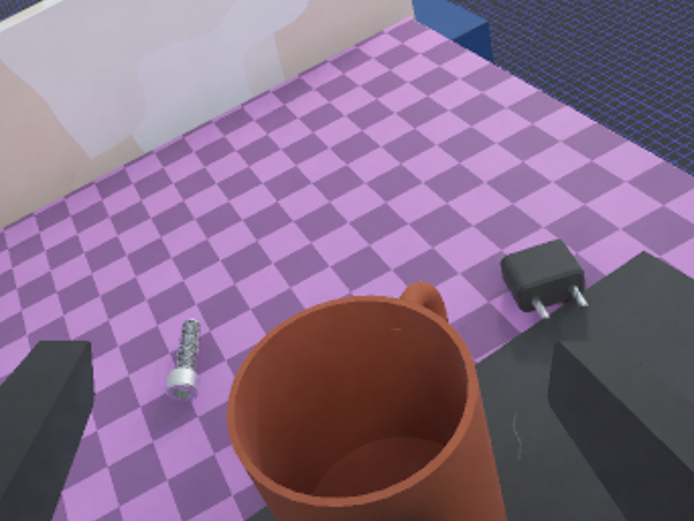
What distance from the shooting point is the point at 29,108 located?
22.69 inches

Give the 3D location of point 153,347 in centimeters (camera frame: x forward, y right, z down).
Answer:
(46.4, -12.1, 5.4)

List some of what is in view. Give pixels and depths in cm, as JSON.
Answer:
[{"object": "mug", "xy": [366, 432], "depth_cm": 37.0}, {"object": "charger", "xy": [544, 276], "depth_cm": 40.3}, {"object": "bolt", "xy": [187, 363], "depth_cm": 42.9}]

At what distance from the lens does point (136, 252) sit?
53.7 cm

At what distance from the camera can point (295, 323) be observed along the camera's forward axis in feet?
1.013

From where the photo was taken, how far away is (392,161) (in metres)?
0.540

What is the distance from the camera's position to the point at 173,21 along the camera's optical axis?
1.953 ft

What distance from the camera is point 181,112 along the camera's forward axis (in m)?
0.641

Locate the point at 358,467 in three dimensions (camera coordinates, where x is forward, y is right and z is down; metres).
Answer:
(0.367, 0.005, 0.098)

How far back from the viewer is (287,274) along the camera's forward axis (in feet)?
1.584

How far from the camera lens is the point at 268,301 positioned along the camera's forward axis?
470 millimetres
